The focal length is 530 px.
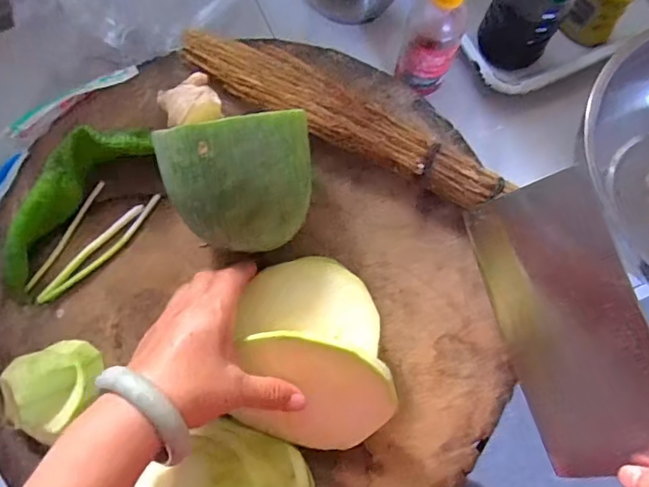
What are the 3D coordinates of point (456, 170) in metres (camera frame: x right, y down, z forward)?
(0.110, -0.061, 0.442)

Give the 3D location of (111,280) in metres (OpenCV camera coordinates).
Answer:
(-0.186, 0.033, 0.462)

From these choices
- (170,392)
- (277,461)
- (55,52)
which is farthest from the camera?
(55,52)

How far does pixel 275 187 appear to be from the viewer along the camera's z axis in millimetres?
381

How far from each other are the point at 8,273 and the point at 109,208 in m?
0.10

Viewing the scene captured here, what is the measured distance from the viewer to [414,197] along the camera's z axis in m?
0.47

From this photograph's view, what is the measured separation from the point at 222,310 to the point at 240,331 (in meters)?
0.06

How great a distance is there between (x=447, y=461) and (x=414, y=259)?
0.17 metres

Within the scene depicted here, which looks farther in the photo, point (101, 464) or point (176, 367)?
point (176, 367)

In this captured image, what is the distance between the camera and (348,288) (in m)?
0.41

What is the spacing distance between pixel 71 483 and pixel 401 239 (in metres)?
0.31

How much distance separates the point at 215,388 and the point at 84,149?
0.25 m

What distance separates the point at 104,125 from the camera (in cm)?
48.6

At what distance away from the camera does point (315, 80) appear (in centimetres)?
46.7

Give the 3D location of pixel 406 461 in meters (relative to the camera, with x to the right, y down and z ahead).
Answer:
(0.066, 0.176, 0.425)

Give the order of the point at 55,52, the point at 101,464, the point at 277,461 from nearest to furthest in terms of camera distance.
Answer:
the point at 101,464 < the point at 277,461 < the point at 55,52

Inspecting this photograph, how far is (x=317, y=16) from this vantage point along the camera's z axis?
60.5cm

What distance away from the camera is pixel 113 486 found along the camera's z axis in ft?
0.92

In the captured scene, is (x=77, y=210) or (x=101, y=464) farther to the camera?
(x=77, y=210)

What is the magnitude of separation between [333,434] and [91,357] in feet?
0.68

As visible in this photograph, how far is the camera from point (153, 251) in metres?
0.47

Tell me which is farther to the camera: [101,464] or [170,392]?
[170,392]

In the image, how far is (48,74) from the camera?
22.52 inches
